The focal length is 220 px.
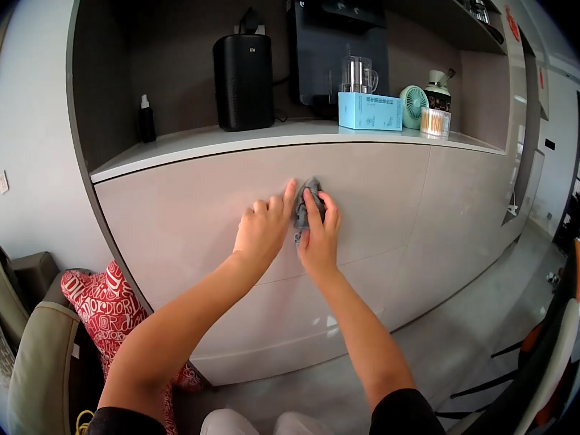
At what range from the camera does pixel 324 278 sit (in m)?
0.380

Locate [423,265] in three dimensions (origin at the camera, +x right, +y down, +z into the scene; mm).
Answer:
(550, 191, 787)

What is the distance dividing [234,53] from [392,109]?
361 millimetres

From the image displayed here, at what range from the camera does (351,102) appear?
0.406 metres

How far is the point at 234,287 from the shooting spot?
0.897 ft

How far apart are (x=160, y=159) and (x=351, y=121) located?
371mm

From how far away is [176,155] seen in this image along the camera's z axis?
0.275 meters

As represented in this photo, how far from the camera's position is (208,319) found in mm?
247

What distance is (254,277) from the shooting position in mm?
300

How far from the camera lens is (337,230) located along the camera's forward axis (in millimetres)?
397

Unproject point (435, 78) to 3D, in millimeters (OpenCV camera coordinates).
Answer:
(511, -486, 537)

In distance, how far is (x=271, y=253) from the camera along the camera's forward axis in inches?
12.65

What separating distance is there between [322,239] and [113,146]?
0.546m

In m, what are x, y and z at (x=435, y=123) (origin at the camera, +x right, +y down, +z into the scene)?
(0.425, -0.277, 0.507)

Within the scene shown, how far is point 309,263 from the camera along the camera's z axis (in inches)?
15.45
